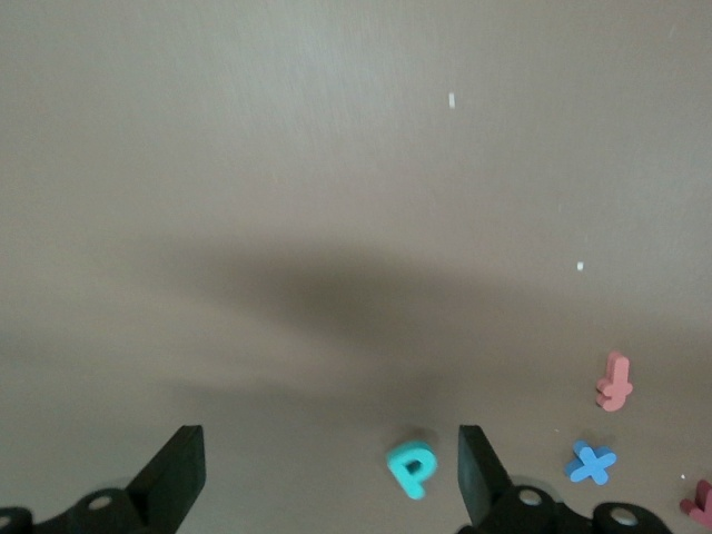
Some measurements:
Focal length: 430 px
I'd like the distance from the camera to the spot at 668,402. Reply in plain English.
The distance between the lens and the spot at 668,402 is 10.0 in.
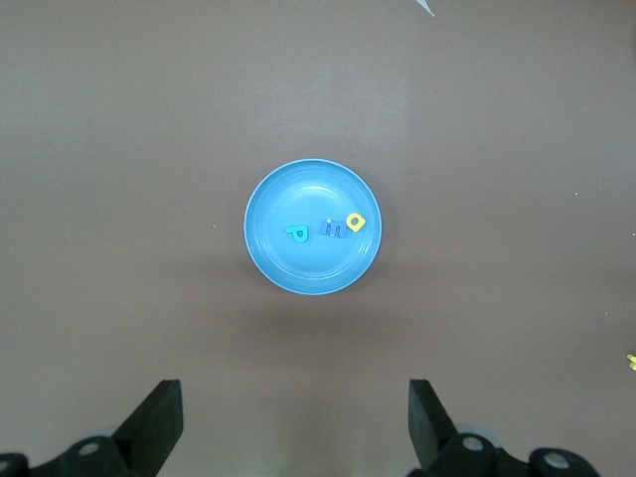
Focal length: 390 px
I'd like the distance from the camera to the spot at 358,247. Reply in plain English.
The distance between the lens and the spot at 358,247 is 22.4 in.
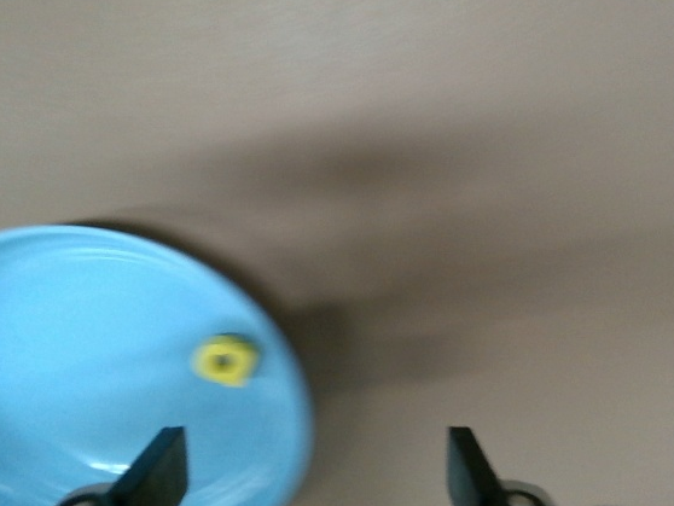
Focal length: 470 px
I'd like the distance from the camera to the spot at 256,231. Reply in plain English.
The distance between the lens and the spot at 256,231 is 8.7 in.
